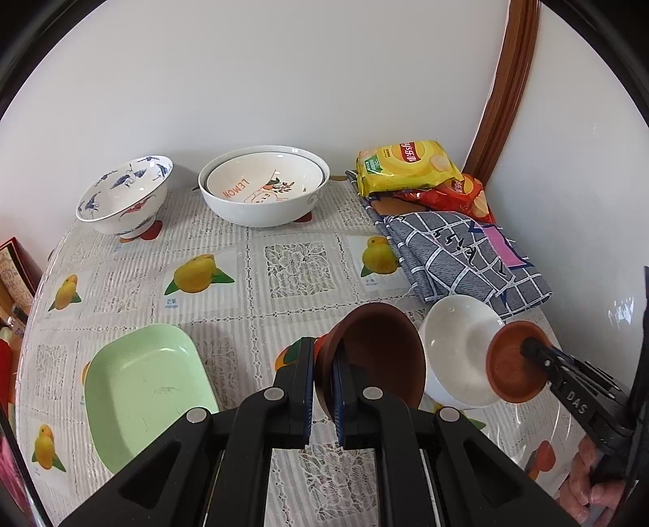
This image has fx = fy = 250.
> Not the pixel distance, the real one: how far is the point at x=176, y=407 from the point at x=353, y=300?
22.4 cm
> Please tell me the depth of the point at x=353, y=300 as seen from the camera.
29.2 cm
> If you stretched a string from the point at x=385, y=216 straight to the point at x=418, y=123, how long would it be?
26.6 cm
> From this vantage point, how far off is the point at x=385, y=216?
38.4 cm
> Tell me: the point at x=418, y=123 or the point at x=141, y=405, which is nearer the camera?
The point at x=141, y=405
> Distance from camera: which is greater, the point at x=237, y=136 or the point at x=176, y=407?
The point at x=237, y=136
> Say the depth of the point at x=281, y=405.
7.3 cm
